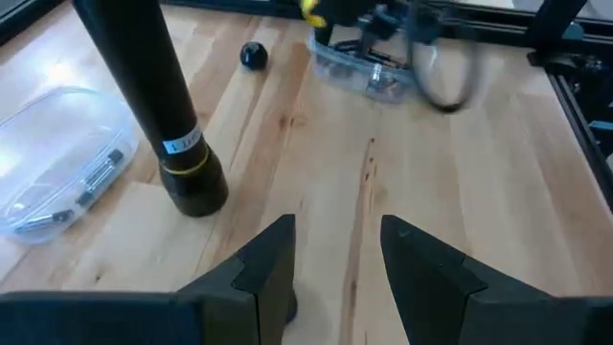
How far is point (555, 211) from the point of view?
0.283 m

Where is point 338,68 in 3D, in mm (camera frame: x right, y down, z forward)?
(35, -124, 359)

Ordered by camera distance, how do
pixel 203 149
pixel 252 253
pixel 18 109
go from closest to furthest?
pixel 252 253 < pixel 203 149 < pixel 18 109

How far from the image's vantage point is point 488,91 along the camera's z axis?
0.385 metres

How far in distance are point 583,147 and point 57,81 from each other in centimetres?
60.9

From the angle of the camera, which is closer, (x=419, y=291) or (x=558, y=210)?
(x=419, y=291)

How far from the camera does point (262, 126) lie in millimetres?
337

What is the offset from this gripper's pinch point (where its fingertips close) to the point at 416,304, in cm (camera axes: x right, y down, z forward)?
(1.7, 1.4, -3.1)

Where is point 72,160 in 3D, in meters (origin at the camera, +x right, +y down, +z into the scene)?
(-0.233, -0.015, 0.303)

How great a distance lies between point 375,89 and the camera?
1.212 ft

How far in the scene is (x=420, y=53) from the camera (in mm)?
431

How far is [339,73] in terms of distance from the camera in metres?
0.363

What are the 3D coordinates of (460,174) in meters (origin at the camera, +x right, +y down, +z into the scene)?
(0.150, 0.000, 0.305)

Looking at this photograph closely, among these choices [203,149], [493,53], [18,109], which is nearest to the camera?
[203,149]

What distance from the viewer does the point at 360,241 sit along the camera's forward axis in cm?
26.0

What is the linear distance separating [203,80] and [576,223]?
41.7 centimetres

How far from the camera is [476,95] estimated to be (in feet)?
1.248

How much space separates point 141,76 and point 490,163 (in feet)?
1.037

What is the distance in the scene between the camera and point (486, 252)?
257 millimetres

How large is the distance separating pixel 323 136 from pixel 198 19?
30.4 cm

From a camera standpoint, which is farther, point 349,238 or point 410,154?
point 410,154

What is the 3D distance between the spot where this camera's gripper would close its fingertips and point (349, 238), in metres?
0.157

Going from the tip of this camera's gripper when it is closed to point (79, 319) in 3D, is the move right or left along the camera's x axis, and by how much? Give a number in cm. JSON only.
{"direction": "left", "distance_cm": 3.7}

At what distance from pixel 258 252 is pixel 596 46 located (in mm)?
574

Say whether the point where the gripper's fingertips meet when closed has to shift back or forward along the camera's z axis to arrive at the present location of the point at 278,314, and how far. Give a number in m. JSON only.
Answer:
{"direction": "back", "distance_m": 0.032}

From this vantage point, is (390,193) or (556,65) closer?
(390,193)

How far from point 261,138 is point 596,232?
32.0cm
